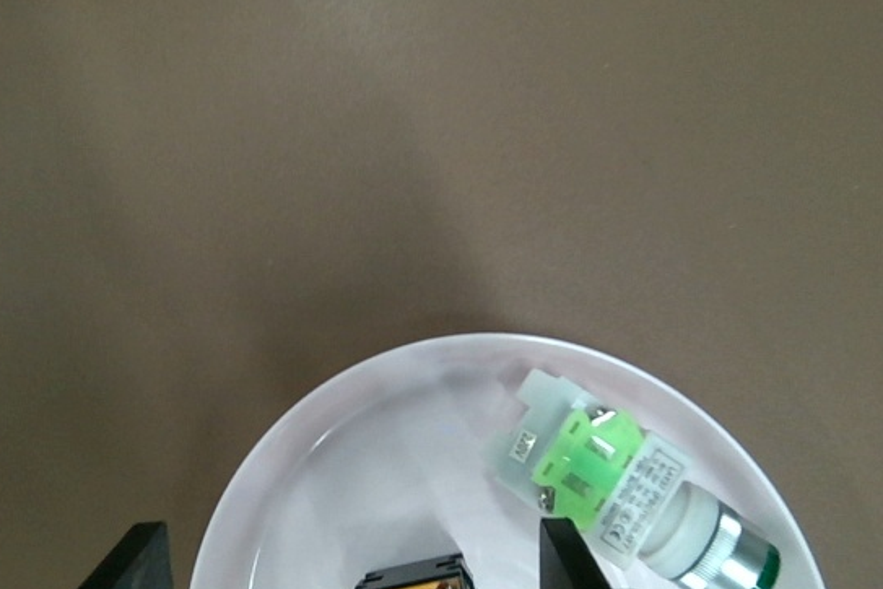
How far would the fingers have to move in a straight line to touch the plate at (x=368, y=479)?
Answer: ~3.9cm
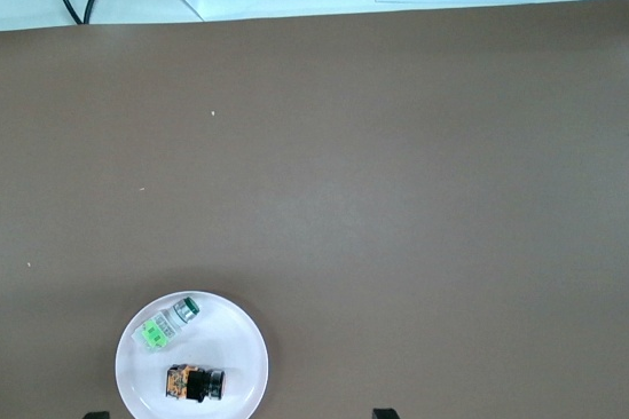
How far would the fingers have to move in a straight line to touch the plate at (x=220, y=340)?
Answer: ~39.0cm
